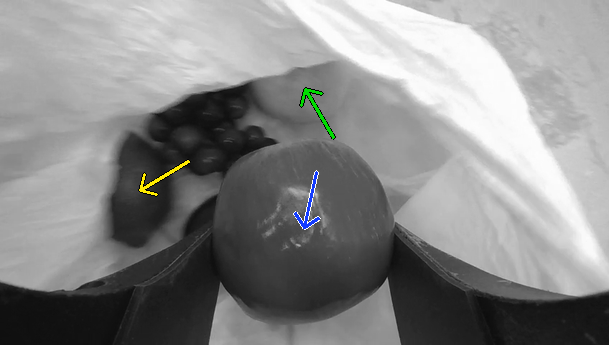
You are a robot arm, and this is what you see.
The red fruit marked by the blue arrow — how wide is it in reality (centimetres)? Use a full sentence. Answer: The width across the red fruit marked by the blue arrow works out to 6.6 centimetres.
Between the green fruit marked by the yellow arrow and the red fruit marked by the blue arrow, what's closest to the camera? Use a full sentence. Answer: Looking at the green fruit marked by the yellow arrow and the red fruit marked by the blue arrow, the camera sits closer to the red fruit.
